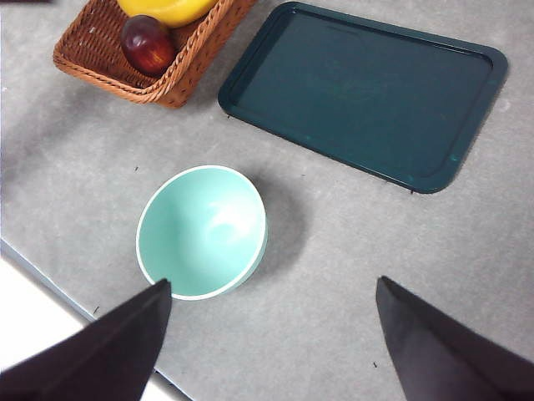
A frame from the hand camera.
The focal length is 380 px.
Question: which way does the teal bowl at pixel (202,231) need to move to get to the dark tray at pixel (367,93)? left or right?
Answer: right

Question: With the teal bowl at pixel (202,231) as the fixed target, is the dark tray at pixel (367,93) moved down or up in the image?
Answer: down

